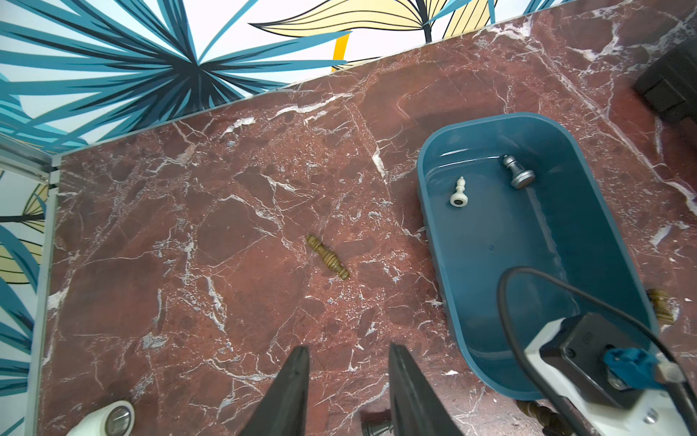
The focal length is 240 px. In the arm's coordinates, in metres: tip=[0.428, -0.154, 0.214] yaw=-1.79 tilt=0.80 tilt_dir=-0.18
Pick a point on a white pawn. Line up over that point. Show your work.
White pawn: pixel (458, 198)
Going straight down, the gripper lands at: (356, 322)
Error right in the image ≈ 0.125 m
Error up in the image ≈ 0.130 m
Image right, in the arm's axes = (cos(yaw), sin(yaw)) = (cos(-1.79), sin(-1.79)) = (-0.217, -0.976)
Image up, in the arm's axes = (-sin(yaw), cos(yaw)) = (0.976, -0.217)
Move = error right * image right + error up * image up = 0.125 * (-0.217, -0.976) + 0.130 * (0.976, -0.217) = (0.100, -0.150) m
Goal = tip + move = (0.428, -0.154) + (0.100, -0.150) = (0.528, -0.304) m
Distance to move = sqrt(0.100^2 + (-0.150)^2) = 0.180 m
Lined up already (within 0.02 m)? 0.180 >= 0.02, so no
